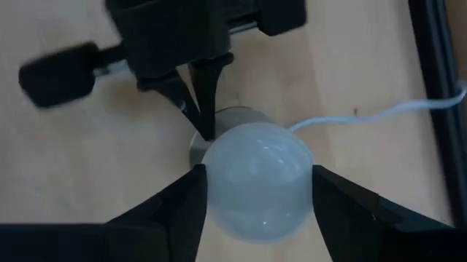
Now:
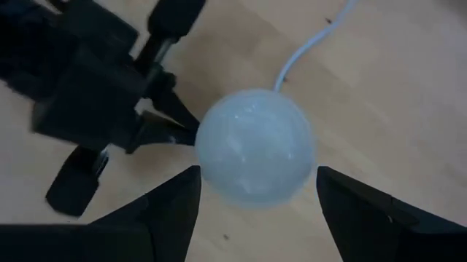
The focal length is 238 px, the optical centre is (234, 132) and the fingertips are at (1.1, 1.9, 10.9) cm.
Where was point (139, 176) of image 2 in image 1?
[111, 115]
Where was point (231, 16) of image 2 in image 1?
[293, 47]
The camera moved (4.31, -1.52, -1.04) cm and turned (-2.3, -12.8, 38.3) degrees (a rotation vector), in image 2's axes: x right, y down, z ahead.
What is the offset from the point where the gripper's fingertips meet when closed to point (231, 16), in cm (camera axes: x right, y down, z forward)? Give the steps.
In image 1: (293, 47)
Lens distortion: small
Corrected for the turn = (293, 47) rotated by (2.3, 12.8, -38.3) degrees = (275, -6)
Parallax in x = 275 - 231 = 44 px
Pixels from centre = 275 - 234 = 41 px
Depth = (focal length * move right - pixels from centre * move ahead) / parallax = (238 * 4.31 - 41 * (-1.04)) / 44 = (1025.78 - (-42.64)) / 44 = 1068.42 / 44 = 24.3 cm
Right of the camera: about -0.3 cm
Down from the camera: about -12.0 cm
Offset = (right, down, depth) - fingertips = (-0.3, -12.0, 24.3) - (1.1, 1.9, 10.9) = (-1.4, -13.9, 13.4) cm
Would the fingertips close on that exact spot? no
